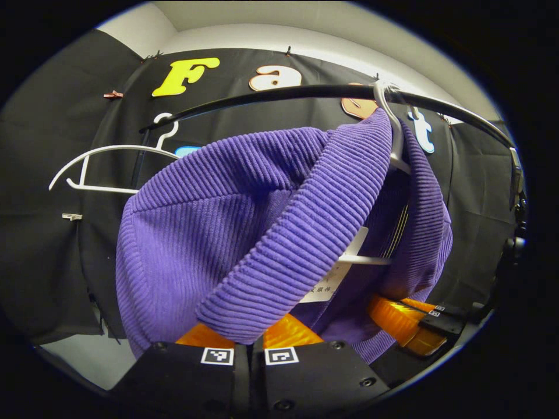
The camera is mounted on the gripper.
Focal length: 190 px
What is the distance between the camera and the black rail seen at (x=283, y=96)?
17.2 centimeters
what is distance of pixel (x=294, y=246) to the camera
7.0 centimeters
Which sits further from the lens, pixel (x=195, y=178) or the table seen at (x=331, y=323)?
No table visible
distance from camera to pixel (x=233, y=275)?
6.7 centimeters
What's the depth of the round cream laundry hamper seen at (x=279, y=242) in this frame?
Not visible
